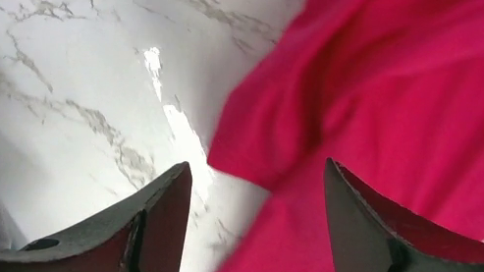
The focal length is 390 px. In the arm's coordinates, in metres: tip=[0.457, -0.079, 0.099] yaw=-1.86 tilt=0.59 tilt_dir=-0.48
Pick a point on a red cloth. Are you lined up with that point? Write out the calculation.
Red cloth: at (452, 119)
Going straight down, the gripper lands at: (241, 115)
Error right in the image ≈ 0.142 m
Error up in the image ≈ -0.013 m
Image right, in the arm's axes = (cos(yaw), sin(yaw)) = (cos(-1.86), sin(-1.86)) = (-0.285, -0.958)
Image up, in the arm's axes = (-sin(yaw), cos(yaw)) = (0.958, -0.285)
Move = error right * image right + error up * image up = 0.142 * (-0.285, -0.958) + (-0.013) * (0.958, -0.285) = (-0.053, -0.132) m
Goal = tip + move = (0.457, -0.079) + (-0.053, -0.132) = (0.404, -0.211) m
Length of the move = sqrt((-0.053)^2 + (-0.132)^2) = 0.142 m
Lined up (within 0.02 m)? 0.142 >= 0.02, so no
